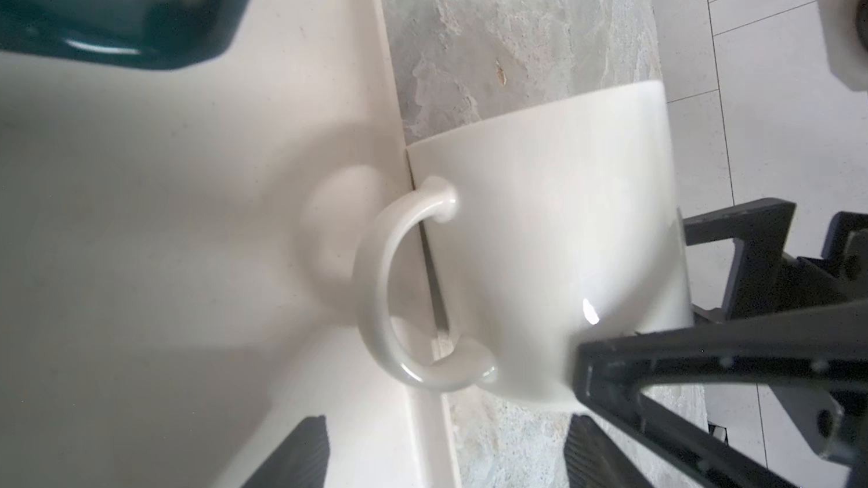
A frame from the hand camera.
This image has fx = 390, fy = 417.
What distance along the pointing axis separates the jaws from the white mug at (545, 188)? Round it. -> The axial distance from the jaws to the white mug at (545, 188) is 4 cm.
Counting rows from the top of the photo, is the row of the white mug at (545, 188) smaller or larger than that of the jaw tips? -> The row number is smaller for the white mug at (545, 188).
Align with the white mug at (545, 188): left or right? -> Compared with the jaws, the white mug at (545, 188) is off to the right.
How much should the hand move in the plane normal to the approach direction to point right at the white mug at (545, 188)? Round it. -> To center the white mug at (545, 188) on the tool axis, the gripper moves 3 cm to the right and 4 cm up.
